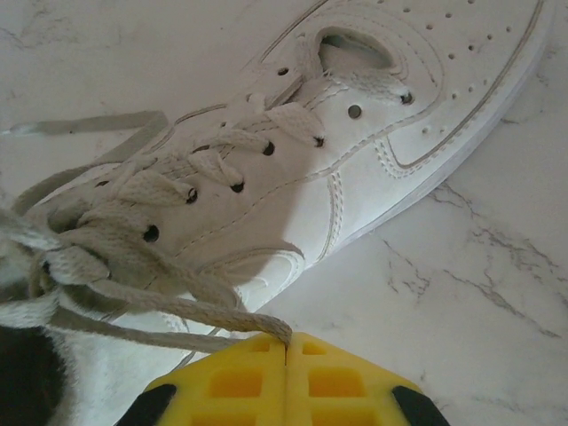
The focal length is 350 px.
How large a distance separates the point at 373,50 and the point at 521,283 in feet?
0.365

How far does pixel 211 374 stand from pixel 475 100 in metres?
0.106

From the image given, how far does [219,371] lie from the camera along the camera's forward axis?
2.79 inches

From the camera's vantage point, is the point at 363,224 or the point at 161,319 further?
the point at 363,224

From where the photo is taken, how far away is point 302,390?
63 millimetres

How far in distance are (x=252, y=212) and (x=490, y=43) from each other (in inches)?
3.43

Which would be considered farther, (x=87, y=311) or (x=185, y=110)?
(x=185, y=110)

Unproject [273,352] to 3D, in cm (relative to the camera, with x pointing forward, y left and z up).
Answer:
(7.8, 0.2, -3.0)

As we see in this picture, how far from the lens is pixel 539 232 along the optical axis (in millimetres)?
141

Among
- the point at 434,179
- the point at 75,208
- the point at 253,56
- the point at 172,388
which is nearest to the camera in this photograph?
the point at 172,388

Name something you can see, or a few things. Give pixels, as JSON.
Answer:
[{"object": "laces", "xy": [293, 120]}]

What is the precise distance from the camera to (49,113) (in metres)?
0.233

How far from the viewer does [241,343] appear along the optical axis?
0.081 m

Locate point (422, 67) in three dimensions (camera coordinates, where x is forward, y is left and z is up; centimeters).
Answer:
(9.6, -3.9, 4.1)

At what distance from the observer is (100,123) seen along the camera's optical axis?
0.716 feet

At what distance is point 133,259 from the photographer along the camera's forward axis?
0.271 ft

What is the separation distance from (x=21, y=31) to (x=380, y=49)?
0.916 ft

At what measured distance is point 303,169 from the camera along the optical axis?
0.321ft
